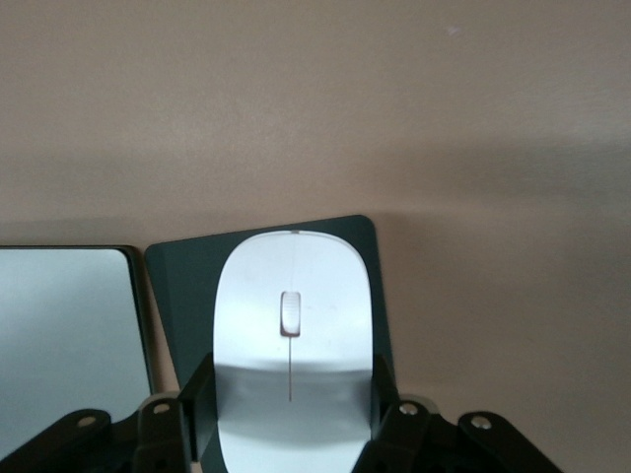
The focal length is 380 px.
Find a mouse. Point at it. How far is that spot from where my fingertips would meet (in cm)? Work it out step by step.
Where the fingertips would meet: at (294, 385), depth: about 16.4 cm
Mouse: at (292, 325), depth: about 12.8 cm
Forward = object depth - fingertip depth = 12.8 - 16.4 = -3.6 cm
Right of the fingertips: about 0.2 cm
Down from the fingertips: about -3.4 cm
Total distance = sqrt(forward^2 + right^2 + down^2) = sqrt((-3.6)^2 + 0.2^2 + (-3.4)^2) = 5.0 cm
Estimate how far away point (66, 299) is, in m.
0.27
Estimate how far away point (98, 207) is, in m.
0.27
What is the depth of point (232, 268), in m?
0.13
